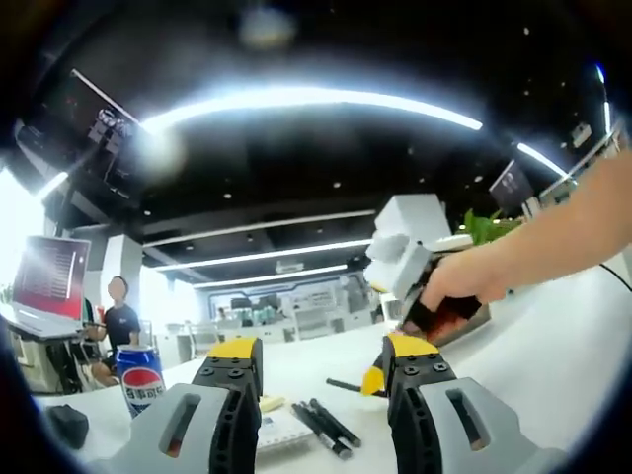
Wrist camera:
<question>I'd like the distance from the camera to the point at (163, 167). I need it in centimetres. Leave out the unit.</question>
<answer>205.7</answer>
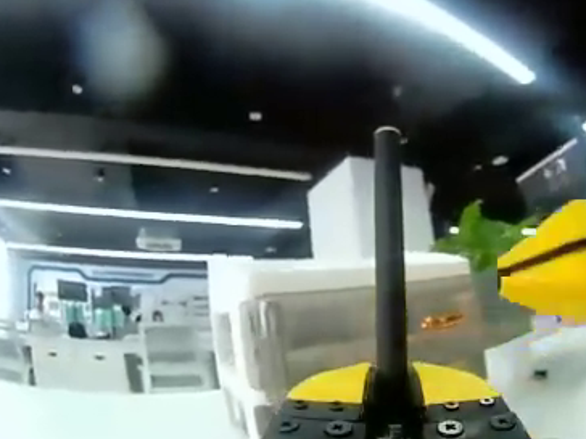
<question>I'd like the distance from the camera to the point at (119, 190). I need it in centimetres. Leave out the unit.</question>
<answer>404.6</answer>
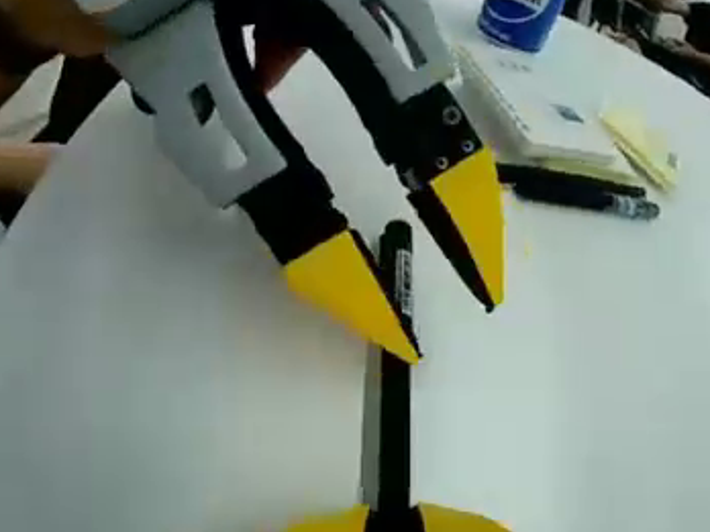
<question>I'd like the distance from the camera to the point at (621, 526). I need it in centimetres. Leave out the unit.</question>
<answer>12.1</answer>
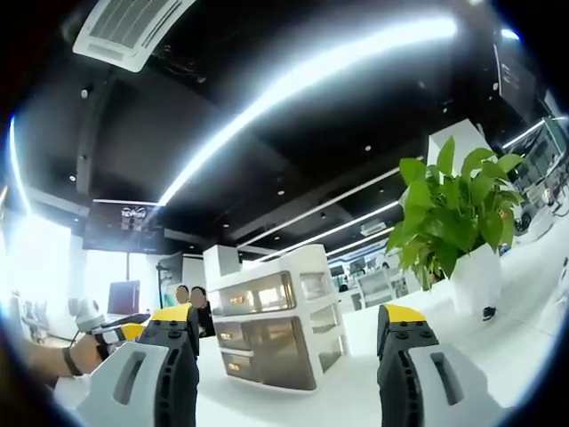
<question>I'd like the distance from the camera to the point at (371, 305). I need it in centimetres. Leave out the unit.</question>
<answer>208.8</answer>
